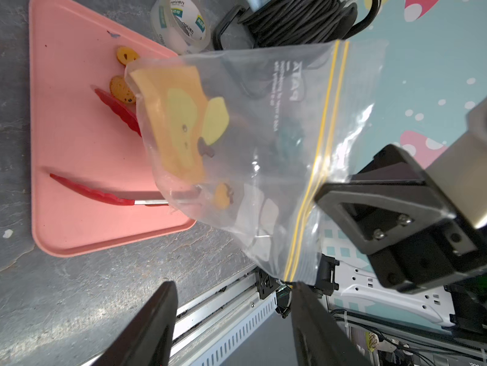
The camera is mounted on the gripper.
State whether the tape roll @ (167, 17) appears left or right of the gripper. left
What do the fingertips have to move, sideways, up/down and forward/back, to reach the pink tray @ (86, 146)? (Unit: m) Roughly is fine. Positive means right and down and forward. (-0.19, +0.00, +0.19)
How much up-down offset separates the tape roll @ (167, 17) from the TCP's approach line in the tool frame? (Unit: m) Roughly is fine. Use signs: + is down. -0.16
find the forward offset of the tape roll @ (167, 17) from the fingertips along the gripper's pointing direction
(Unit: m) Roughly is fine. 0.36
